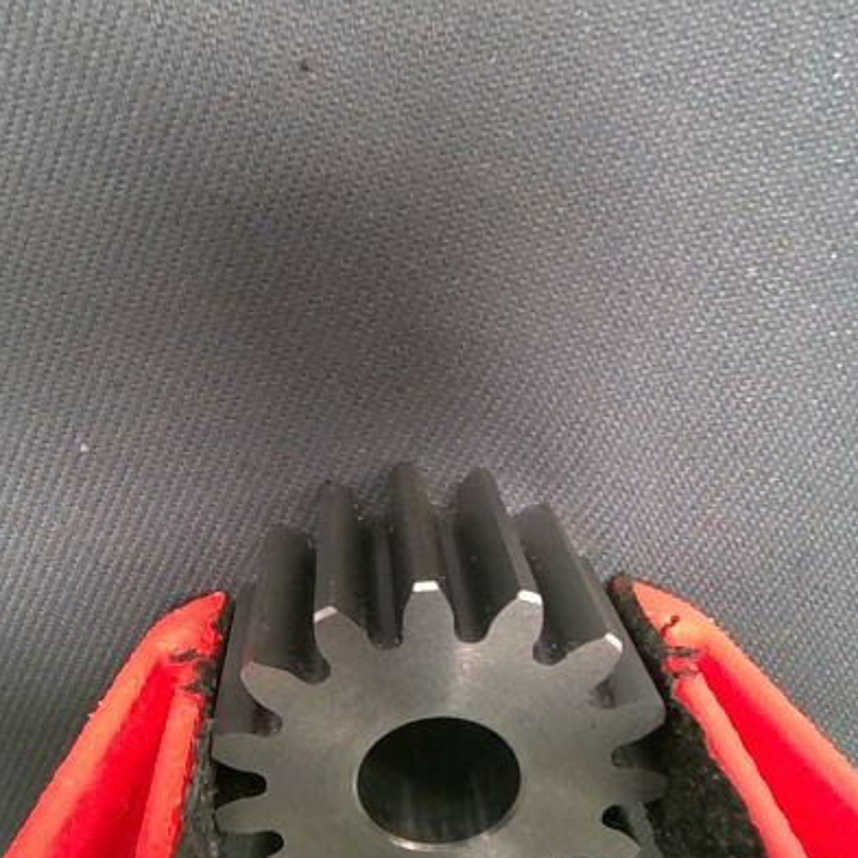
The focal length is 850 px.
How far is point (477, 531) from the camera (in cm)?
8.1
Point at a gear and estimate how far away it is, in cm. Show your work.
Pixel: (435, 693)
Edge pixels: (221, 694), (656, 694)
Size in pixels = 656 - 221 = 435 px
Actual size ~ 3.8 cm
Depth = focal length * actual size / size in pixels = 850 * 3.8 / 435 = 7.4 cm
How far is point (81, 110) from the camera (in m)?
0.078
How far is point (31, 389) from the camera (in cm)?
8.8
